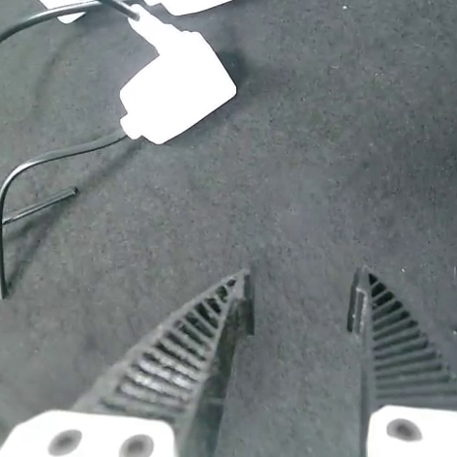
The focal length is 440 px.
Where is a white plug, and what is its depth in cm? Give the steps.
Location: (186, 82)
Edges: (172, 137), (185, 31)
Size in the image = sqrt((185 - 172)**2 + (137 - 31)**2) = 107 px
Physical size ~ 4.8 cm
Depth = focal length * physical size / size in the image = 440 * 4.8 / 107 = 19.7 cm
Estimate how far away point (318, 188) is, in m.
0.193
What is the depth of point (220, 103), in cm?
20.8
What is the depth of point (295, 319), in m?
0.191
